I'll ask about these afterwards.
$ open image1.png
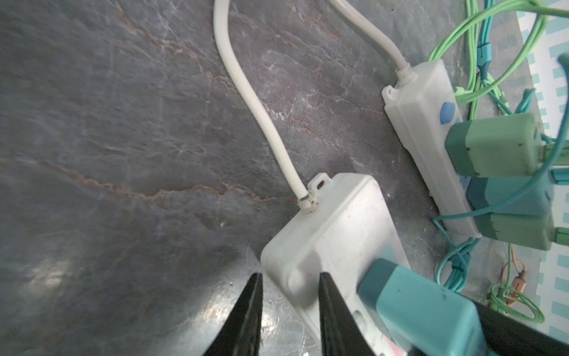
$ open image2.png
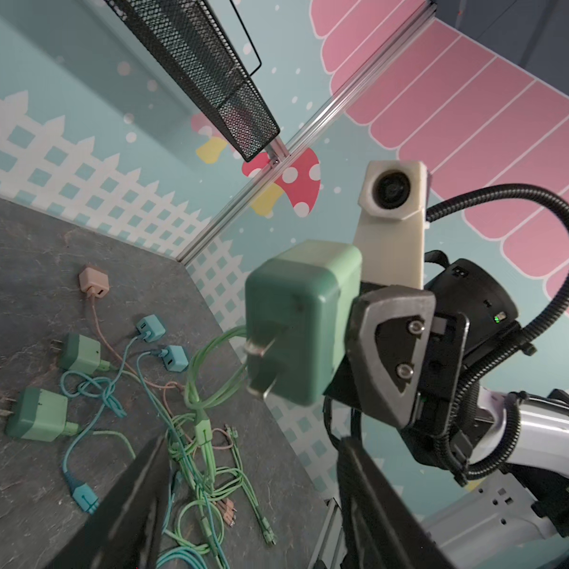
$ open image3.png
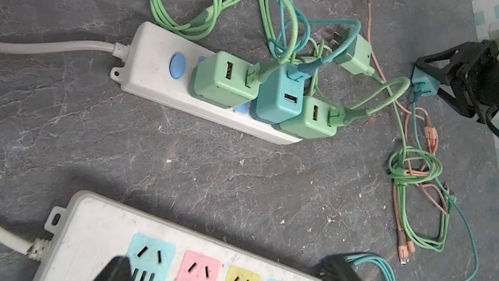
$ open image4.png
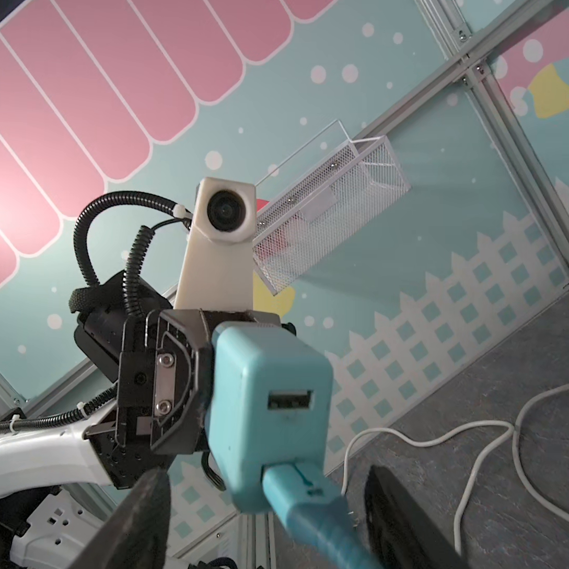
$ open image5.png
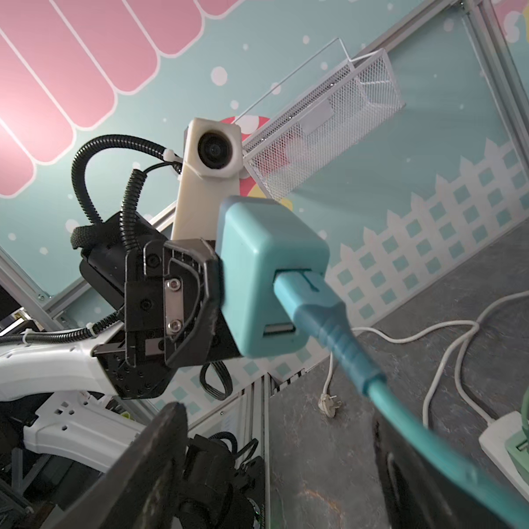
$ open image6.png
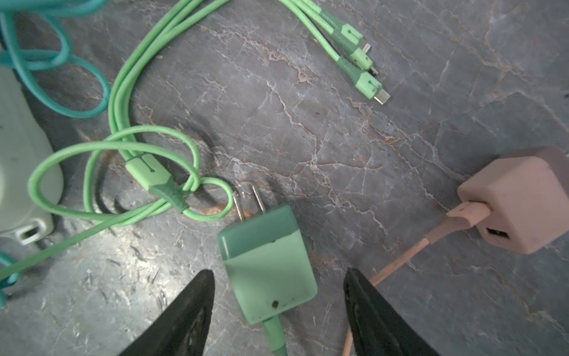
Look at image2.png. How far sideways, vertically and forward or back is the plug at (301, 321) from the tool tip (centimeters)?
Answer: Right: 2 centimetres, up: 4 centimetres, forward: 1 centimetre.
